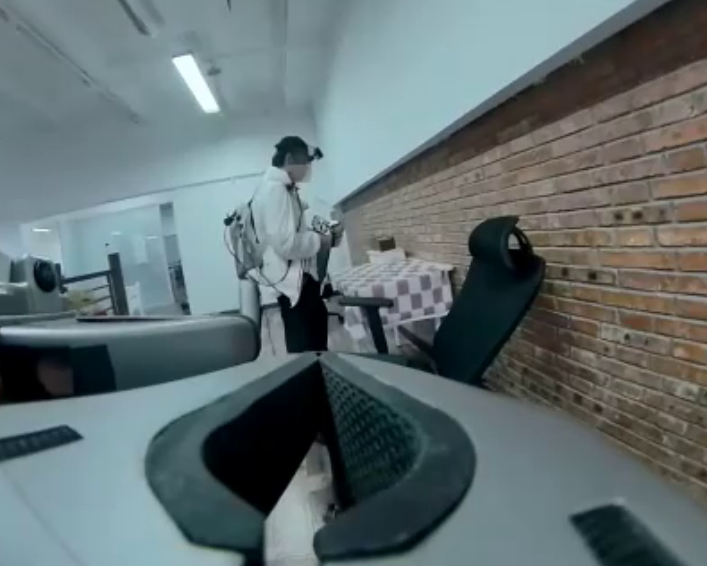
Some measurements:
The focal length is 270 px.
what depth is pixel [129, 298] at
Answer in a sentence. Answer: The depth at pixel [129, 298] is 2.24 m.
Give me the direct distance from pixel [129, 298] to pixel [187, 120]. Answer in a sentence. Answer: A string stretched from pixel [129, 298] to pixel [187, 120] would measure 2.87 m.
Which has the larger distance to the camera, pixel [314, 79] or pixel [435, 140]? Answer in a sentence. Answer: Comparing how far pixel [314, 79] and pixel [435, 140] are from the camera, the farther is pixel [314, 79].
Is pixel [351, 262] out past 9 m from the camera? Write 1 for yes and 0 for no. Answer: 0
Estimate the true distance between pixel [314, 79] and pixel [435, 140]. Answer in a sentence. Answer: A straight line from pixel [314, 79] to pixel [435, 140] would be 2.72 m long.
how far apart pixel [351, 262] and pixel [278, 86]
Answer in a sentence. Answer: Pixel [351, 262] and pixel [278, 86] are 2.79 m apart.
